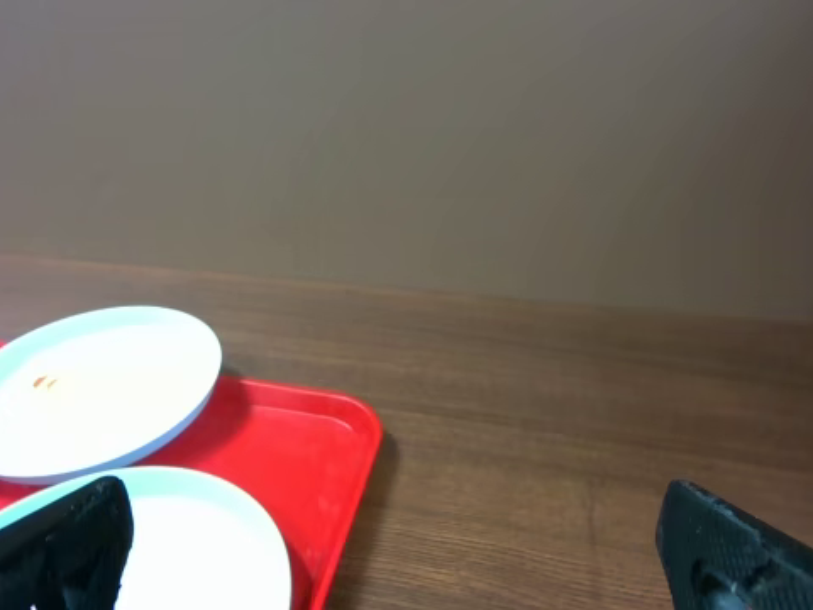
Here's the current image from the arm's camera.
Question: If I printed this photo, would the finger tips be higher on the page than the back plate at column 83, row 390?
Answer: No.

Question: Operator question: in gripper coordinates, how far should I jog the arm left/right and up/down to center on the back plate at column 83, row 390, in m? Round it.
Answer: Left 0.24 metres, down 0.16 metres.

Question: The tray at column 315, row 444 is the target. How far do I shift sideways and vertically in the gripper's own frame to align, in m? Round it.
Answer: Left 0.06 metres, down 0.18 metres.

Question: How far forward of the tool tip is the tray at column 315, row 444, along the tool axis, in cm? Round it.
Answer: About 23 centimetres.

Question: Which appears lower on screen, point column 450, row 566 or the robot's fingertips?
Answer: Point column 450, row 566.

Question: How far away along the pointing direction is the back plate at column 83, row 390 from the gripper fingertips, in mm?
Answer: About 279 millimetres.

